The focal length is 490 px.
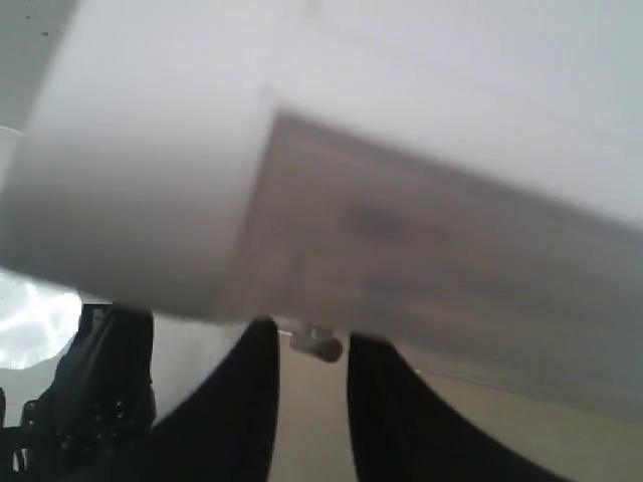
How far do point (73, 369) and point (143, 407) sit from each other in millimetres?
45

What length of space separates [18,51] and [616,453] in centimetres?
62.2

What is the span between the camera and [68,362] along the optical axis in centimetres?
28.6

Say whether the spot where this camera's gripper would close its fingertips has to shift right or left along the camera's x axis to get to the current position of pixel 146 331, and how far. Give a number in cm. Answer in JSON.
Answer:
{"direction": "left", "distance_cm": 9.8}

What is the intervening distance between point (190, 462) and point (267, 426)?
3.6 cm

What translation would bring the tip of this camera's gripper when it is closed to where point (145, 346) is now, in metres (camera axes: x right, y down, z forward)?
(-0.099, 0.040, 0.162)

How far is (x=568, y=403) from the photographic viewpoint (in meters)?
0.263

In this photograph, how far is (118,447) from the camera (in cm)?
28.5

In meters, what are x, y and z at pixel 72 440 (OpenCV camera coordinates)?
(-0.138, 0.123, 0.279)

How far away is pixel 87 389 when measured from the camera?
273 mm

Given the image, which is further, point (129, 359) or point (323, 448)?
point (323, 448)

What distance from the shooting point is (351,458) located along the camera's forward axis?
1.598 feet

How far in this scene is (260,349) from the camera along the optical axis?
9.7cm

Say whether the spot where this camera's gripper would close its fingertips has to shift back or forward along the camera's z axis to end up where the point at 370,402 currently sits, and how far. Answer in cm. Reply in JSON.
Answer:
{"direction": "back", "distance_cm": 3.3}

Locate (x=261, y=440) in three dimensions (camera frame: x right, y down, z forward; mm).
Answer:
(-10, 39, 88)

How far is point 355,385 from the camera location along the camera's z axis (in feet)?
0.336

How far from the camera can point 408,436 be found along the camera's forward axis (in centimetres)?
7.0

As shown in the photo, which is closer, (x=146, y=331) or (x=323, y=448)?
(x=146, y=331)

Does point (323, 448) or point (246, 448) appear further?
point (323, 448)

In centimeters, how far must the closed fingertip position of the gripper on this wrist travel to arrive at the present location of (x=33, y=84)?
63.4

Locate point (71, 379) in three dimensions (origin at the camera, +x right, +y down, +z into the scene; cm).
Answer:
(-13.9, 8.9, 28.0)

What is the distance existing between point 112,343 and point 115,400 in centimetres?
3.4

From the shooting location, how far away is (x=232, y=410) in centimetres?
7.7

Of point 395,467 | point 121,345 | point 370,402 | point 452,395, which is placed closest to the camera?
point 395,467

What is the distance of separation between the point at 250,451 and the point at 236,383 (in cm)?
1.4

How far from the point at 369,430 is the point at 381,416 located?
1.2 centimetres

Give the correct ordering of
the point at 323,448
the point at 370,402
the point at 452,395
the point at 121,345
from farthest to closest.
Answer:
the point at 323,448 > the point at 452,395 > the point at 121,345 > the point at 370,402
